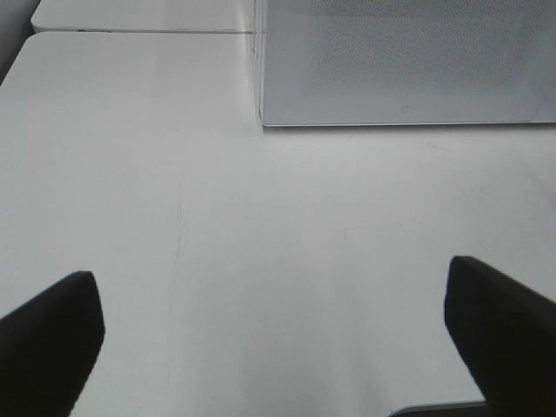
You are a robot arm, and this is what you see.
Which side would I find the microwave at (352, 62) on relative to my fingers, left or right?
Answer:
Right.
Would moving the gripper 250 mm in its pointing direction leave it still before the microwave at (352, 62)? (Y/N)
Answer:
Y.
